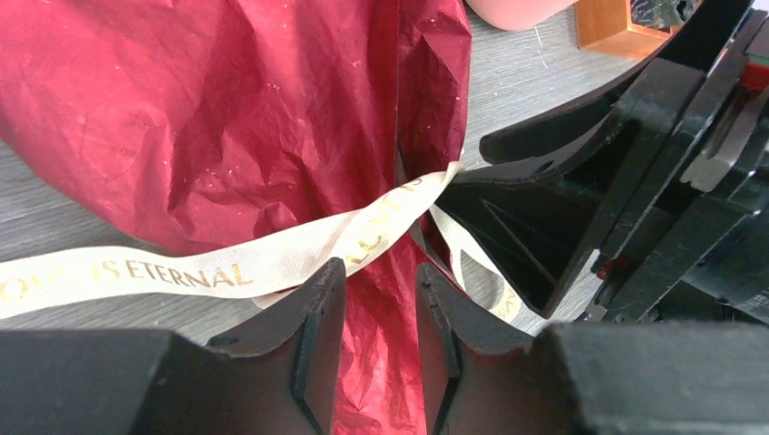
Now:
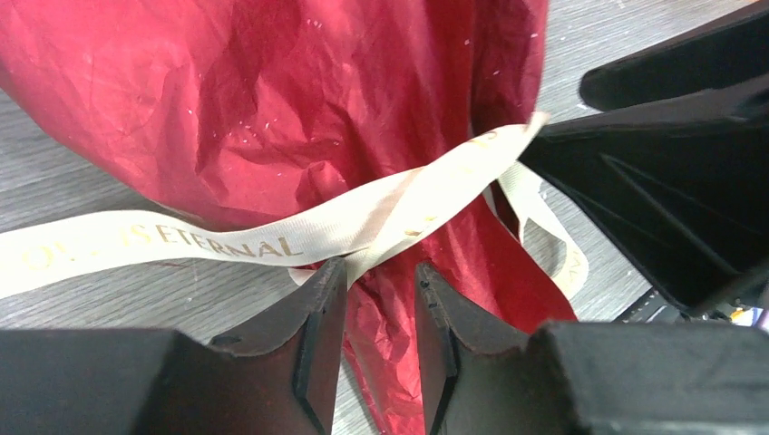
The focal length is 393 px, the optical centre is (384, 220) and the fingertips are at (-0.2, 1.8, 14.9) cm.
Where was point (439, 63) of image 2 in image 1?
[380, 119]
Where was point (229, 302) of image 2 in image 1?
[194, 325]
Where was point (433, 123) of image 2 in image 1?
[376, 169]
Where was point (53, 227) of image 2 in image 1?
[32, 261]
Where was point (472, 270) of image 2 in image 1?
[413, 296]
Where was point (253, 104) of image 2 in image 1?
[219, 155]
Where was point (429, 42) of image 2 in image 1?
[372, 101]
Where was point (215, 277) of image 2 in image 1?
[180, 303]
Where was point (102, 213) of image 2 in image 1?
[79, 249]
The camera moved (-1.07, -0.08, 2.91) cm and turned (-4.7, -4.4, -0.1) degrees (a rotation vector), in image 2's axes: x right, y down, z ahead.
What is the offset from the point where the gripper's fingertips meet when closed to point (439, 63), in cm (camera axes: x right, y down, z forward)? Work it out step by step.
In image 1: (380, 119)
Lens distortion: small
With the camera's turn undone = (380, 119) rotated by (4.7, 4.4, 0.1) degrees = (411, 84)
Parallax in x = 411 - 439 = -28 px
Pixels from centre = 411 - 384 = 27 px
Depth = (focal length * move right - pixels from centre * move ahead) / parallax = (393 * (-1.07) - 27 * 2.91) / (-28) = (-420.51 - 78.57) / (-28) = -499.08 / (-28) = 17.8 cm
Right of the camera = (x - centre x) * depth / focal length = (439 - 384) * 17.8 / 393 = 2.5 cm
Down from the camera = (y - centre y) * depth / focal length = (63 - 220) * 17.8 / 393 = -7.1 cm
From the fingertips = (right, down, depth) - fingertips = (2.5, -7.1, 17.8) - (-0.2, 1.8, 14.9) = (2.7, -8.9, 2.9) cm
Would closing now pinch that exact spot? no
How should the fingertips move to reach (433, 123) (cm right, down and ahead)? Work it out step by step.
In image 1: (376, 169)
Lens distortion: small
With the camera's turn undone = (376, 169) rotated by (4.7, 4.4, 0.1) degrees = (406, 136)
Parallax in x = 406 - 433 = -27 px
Pixels from centre = 406 - 384 = 22 px
Depth = (focal length * move right - pixels from centre * move ahead) / parallax = (393 * (-1.07) - 22 * 2.91) / (-27) = (-420.51 - 64.02) / (-27) = -484.53 / (-27) = 17.9 cm
Right of the camera = (x - centre x) * depth / focal length = (433 - 384) * 17.9 / 393 = 2.2 cm
Down from the camera = (y - centre y) * depth / focal length = (123 - 220) * 17.9 / 393 = -4.4 cm
From the fingertips = (right, down, depth) - fingertips = (2.2, -4.4, 17.9) - (-0.2, 1.8, 14.9) = (2.4, -6.2, 3.0) cm
Would closing now pinch that exact spot? no
